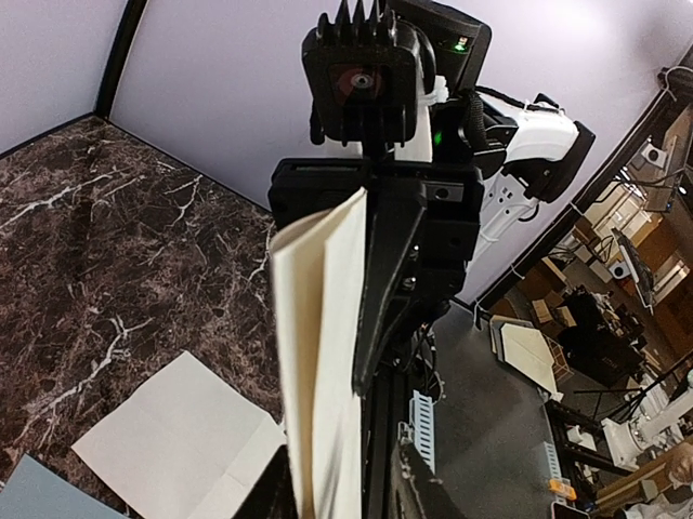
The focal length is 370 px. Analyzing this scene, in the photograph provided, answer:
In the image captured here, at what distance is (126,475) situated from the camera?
272 millimetres

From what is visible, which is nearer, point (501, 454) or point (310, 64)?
point (310, 64)

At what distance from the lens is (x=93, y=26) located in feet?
1.65

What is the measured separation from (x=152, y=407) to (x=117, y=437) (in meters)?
0.05

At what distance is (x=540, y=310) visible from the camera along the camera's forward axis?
3276 mm

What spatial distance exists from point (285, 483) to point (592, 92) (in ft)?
2.61

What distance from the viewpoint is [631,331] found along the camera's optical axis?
9.332 ft

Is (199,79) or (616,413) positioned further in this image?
(616,413)

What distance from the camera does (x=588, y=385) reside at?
2.79 meters

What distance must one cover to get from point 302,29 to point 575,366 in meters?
3.57

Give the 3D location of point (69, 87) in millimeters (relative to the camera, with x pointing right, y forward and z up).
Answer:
(-528, 545, 344)

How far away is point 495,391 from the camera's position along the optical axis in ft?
2.24

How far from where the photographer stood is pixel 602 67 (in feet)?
1.71

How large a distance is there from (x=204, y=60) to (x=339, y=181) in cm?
65.5

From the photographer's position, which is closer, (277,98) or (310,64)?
(310,64)

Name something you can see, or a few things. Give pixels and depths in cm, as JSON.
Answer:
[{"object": "letter", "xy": [319, 357], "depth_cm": 7.0}]

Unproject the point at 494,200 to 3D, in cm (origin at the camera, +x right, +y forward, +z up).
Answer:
(21.7, 48.0, 8.4)

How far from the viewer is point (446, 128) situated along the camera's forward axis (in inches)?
9.60
